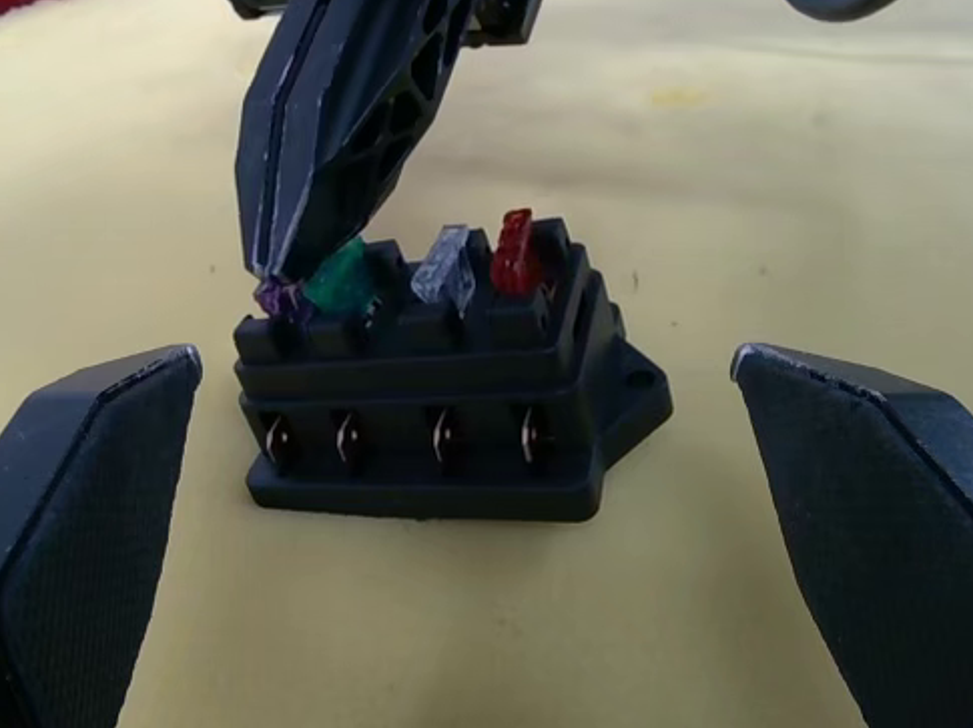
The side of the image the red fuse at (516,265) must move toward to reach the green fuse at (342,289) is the left.
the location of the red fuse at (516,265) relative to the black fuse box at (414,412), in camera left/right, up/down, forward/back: 17 mm right, 25 mm up and 5 mm back
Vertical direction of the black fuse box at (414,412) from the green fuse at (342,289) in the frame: down
